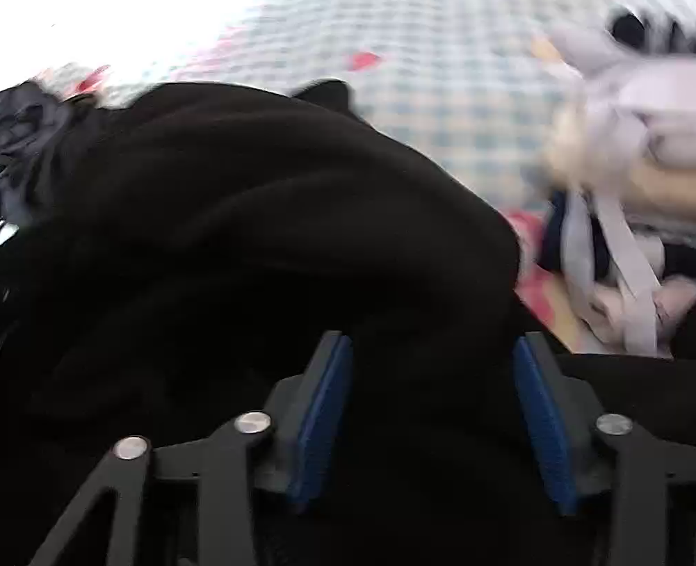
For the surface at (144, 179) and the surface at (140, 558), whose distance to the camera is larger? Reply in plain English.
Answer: The surface at (144, 179) lies farther out.
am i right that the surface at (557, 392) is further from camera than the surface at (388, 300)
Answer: no
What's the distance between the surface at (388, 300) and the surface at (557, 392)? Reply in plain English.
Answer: It's about 7.2 centimeters.
